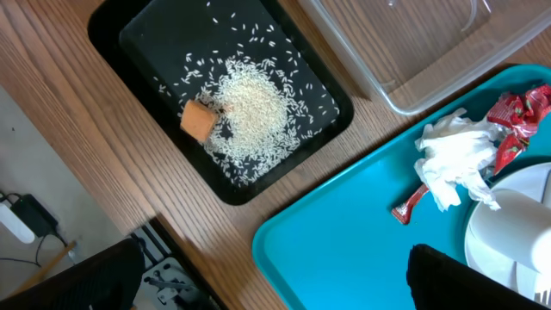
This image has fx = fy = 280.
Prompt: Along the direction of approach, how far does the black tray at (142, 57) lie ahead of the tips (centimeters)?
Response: Around 28.8 cm.

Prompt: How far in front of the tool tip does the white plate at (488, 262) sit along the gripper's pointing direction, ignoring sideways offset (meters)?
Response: Around 0.185 m.

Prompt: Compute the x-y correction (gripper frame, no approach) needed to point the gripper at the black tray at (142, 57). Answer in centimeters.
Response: 16.5 cm to the left / 3.1 cm up.

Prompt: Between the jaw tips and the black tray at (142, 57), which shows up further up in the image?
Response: The black tray at (142, 57).

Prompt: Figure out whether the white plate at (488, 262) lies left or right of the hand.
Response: Right.

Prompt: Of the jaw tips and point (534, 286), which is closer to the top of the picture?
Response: The jaw tips.

